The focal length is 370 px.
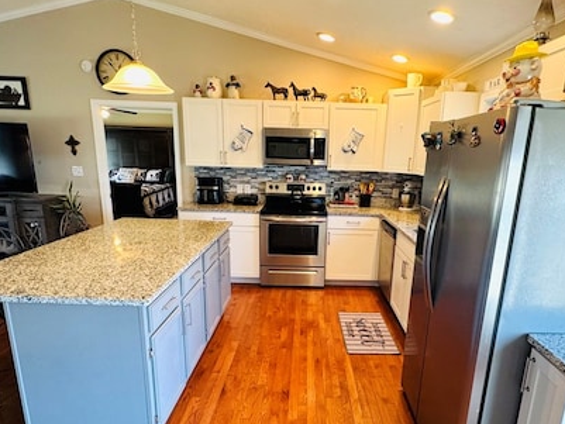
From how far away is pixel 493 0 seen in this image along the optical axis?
7.42 feet

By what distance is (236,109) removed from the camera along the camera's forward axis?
4289mm

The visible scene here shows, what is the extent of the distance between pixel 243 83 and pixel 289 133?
0.88 m

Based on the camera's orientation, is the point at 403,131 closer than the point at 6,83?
Yes

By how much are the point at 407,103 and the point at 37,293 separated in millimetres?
3619

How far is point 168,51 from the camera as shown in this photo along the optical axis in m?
4.54

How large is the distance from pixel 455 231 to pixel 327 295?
102 inches

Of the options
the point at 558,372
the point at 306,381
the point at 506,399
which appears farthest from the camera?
the point at 306,381

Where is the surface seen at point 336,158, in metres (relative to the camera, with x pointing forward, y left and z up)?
(4.30, -0.64, 0.59)

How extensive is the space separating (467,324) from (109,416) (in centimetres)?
171

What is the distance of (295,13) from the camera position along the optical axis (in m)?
3.48

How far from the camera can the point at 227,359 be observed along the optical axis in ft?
8.93

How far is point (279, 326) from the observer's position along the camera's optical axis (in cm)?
326

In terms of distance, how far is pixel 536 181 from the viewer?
4.07ft

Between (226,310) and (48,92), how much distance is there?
3.38m

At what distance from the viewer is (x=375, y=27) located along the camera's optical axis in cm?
323

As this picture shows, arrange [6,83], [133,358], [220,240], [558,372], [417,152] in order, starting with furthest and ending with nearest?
[6,83] > [417,152] > [220,240] > [133,358] > [558,372]

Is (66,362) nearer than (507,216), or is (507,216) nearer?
(507,216)

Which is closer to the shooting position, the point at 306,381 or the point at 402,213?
the point at 306,381

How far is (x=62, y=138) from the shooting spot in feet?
15.7

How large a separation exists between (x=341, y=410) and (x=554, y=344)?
1331 millimetres

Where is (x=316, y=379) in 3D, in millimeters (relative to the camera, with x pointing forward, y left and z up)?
(2467, -243, -1166)

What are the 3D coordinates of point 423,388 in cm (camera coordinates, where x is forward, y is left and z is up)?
(186, -76, -95)
